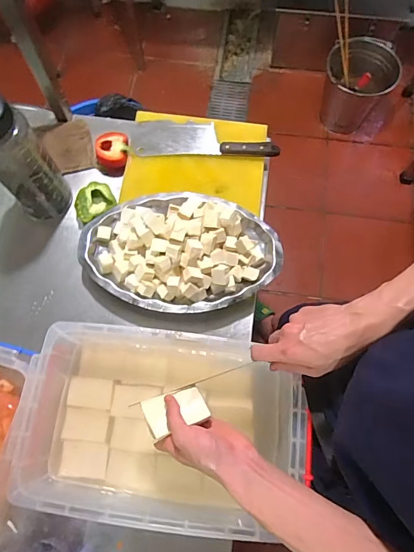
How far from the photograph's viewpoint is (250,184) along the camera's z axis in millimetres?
816

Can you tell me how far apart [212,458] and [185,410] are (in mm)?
68

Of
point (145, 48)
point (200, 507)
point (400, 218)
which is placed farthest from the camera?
point (145, 48)

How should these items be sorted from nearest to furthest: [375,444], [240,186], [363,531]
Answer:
[375,444] < [363,531] < [240,186]

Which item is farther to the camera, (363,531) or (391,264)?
(391,264)

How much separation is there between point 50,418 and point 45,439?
0.03m

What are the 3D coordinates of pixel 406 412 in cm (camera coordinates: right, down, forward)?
(16.0, 11.0, 29.6)

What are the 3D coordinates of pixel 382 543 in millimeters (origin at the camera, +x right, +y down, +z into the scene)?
(166, 253, 350)

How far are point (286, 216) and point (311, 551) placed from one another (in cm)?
148.5

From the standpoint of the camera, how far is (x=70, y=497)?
1.639ft

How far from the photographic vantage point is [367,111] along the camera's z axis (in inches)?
68.14

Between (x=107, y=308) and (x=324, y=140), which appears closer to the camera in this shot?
(x=107, y=308)

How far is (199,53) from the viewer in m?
1.89

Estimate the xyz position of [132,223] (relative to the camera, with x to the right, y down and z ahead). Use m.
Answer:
(-0.138, -0.097, 0.685)

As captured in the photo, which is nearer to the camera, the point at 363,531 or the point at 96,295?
the point at 363,531

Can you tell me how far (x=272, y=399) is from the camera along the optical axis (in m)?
0.62

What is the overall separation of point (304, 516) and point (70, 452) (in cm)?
38.5

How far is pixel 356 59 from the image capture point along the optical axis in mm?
1632

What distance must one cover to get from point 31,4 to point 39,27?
103mm

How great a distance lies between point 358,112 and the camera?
1.75m

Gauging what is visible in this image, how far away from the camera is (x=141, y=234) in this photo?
0.66m

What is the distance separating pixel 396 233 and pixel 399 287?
143.5 centimetres

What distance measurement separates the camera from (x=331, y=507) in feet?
1.25
